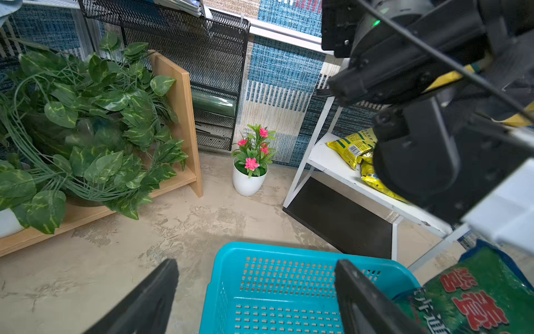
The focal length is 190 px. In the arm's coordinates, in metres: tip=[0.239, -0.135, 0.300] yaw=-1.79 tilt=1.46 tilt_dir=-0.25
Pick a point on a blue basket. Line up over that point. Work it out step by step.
Blue basket: pixel (271, 291)
Where the gripper would land: below the image
Gap right in the image ≈ 0.085 m
Gap up in the image ≈ 0.109 m
Image right, in the arm's axes = (cos(yaw), sin(yaw)) = (cos(-1.79), sin(-1.79)) = (-0.217, -0.976)
Image up, in the arm's axes = (-sin(yaw), cos(yaw)) = (0.976, -0.217)
Move = gap right × image right + gap up × image up = 0.085 × (-0.217, -0.976) + 0.109 × (0.976, -0.217) = (0.088, -0.107) m
New position = tip + move = (0.239, -0.135) + (0.088, -0.107) = (0.327, -0.242) m
Length of the move = √(0.088² + (-0.107)²) = 0.139 m
Lined up already (within 0.02 m)? 0.139 ≥ 0.02, so no
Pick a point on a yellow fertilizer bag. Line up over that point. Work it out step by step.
Yellow fertilizer bag: pixel (356, 144)
Where the gripper would land: below the image
Gap right in the image ≈ 0.250 m
Gap up in the image ≈ 0.333 m
Image right, in the arm's axes = (cos(yaw), sin(yaw)) = (cos(-1.79), sin(-1.79)) = (-0.217, -0.976)
Image up, in the arm's axes = (-sin(yaw), cos(yaw)) = (0.976, -0.217)
Move = gap right × image right + gap up × image up = 0.250 × (-0.217, -0.976) + 0.333 × (0.976, -0.217) = (0.271, -0.316) m
New position = tip + move = (0.239, -0.135) + (0.271, -0.316) = (0.510, -0.451) m
Length of the move = √(0.271² + (-0.316)²) = 0.416 m
Lined up already (within 0.02 m)? 0.416 ≥ 0.02, so no
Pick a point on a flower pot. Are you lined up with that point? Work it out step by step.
Flower pot: pixel (247, 186)
Where the gripper would land: below the image
Gap right in the image ≈ 0.026 m
Gap up in the image ≈ 0.342 m
Image right, in the arm's axes = (cos(yaw), sin(yaw)) = (cos(-1.79), sin(-1.79)) = (-0.217, -0.976)
Image up, in the arm's axes = (-sin(yaw), cos(yaw)) = (0.976, -0.217)
Move = gap right × image right + gap up × image up = 0.026 × (-0.217, -0.976) + 0.342 × (0.976, -0.217) = (0.328, -0.100) m
New position = tip + move = (0.239, -0.135) + (0.328, -0.100) = (0.567, -0.235) m
Length of the move = √(0.328² + (-0.100)²) = 0.343 m
Lined up (within 0.02 m)? 0.343 ≥ 0.02, so no
